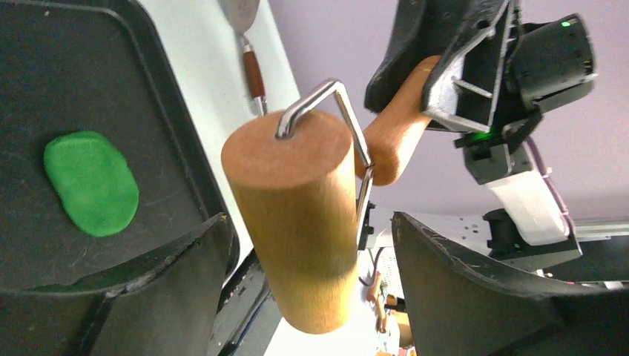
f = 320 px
Would shifting the gripper slightly leftward, as seen by the camera, bring it nearer to the brown handle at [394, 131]?
a. yes
b. no

b

If you set aside whichever of the wooden roller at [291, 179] and the brown handle is farther from the camera, is the brown handle what remains?
a. no
b. yes

a

With zero at the image's left edge, would a horizontal ruler reading at the brown handle exceed one at the wooden roller?
a. no
b. yes

b

If this scene were split into depth-ordered layers for compositing, would the layer for the brown handle sit above the layer for the wooden roller?
a. yes
b. no

b

Which side of the image centre has room free of the black tray at [88, 78], right or left?
a. left
b. right

b

